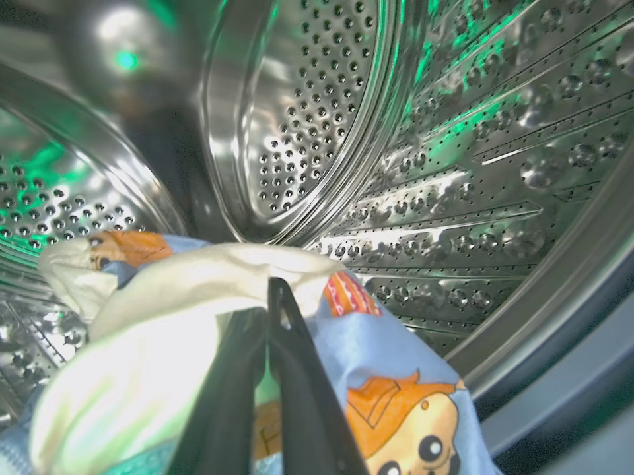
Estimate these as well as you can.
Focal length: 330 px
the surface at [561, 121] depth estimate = 22.3 cm
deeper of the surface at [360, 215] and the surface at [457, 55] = the surface at [360, 215]
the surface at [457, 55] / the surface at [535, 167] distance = 12.0 cm
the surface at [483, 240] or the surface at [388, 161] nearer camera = the surface at [483, 240]
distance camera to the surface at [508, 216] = 25.5 cm
